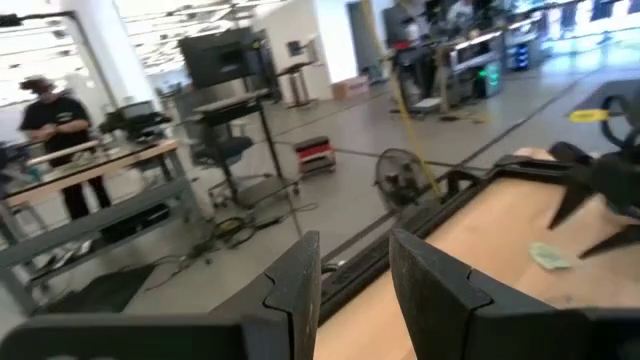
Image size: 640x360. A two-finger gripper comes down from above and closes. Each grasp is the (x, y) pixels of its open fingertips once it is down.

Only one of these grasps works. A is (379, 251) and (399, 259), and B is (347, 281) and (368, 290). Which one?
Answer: B

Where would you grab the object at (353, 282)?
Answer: [[346, 276], [375, 290]]

